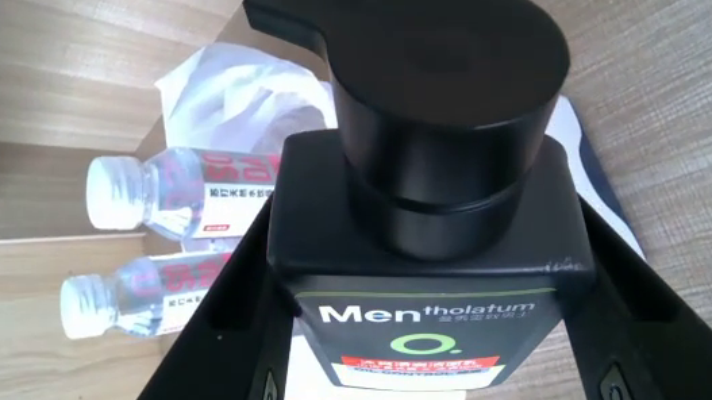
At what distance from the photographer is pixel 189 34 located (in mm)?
477

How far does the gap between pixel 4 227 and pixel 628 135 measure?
697 millimetres

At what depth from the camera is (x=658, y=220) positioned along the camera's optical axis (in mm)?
205

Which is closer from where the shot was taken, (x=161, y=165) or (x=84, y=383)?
(x=161, y=165)

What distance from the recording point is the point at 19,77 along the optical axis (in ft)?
1.62

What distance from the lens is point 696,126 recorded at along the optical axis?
196mm

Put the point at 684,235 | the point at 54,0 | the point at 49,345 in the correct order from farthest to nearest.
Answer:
the point at 49,345 → the point at 54,0 → the point at 684,235

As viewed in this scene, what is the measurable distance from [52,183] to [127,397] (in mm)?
318

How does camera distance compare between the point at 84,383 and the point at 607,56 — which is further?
the point at 84,383

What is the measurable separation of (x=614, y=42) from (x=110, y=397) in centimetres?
69.8

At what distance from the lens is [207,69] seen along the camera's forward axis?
0.865ft

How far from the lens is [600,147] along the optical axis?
22.6 cm

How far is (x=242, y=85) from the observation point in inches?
10.00

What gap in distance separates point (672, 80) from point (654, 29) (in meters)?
0.03

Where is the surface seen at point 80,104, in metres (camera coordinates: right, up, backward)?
(-0.342, 0.118, -0.560)

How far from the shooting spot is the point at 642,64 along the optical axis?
212mm

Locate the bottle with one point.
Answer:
(424, 230)

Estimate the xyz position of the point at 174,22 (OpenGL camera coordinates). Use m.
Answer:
(-0.184, 0.180, -0.456)
